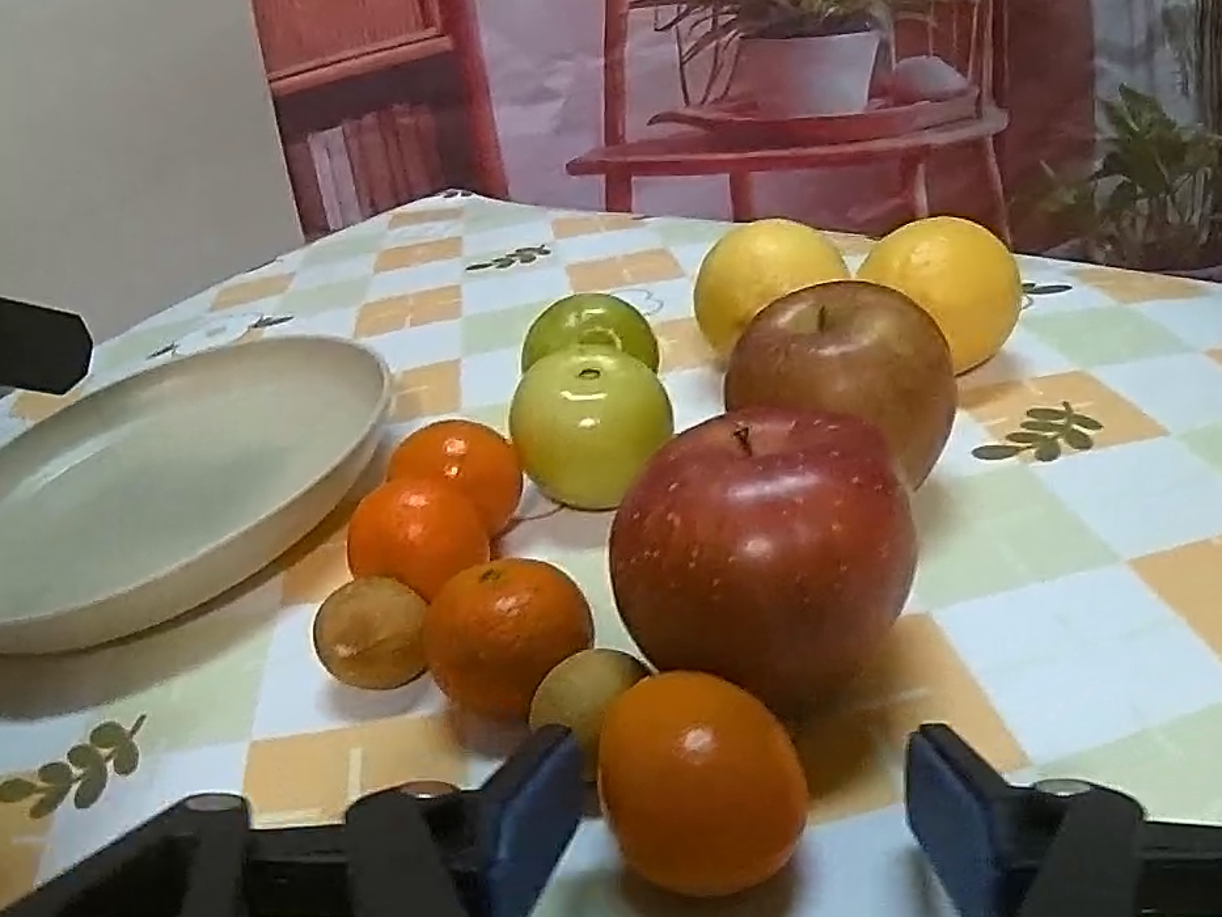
Q1. To place the beige plate at 143,499 at the green fruit at 580,322, would a person move it down or up in the picture?
A1. up

Q2. Is the round orange at 703,789 wider than 5.8 centimetres across?
A2. no

Q3. Taking the green fruit at 580,322 as the reference, is the round orange at 703,789 farther or closer from the camera's point of view?
A3. closer

Q4. For the green fruit at 580,322, the stationary target, which direction must the beige plate at 143,499 be moved horizontally in the image?
A4. right

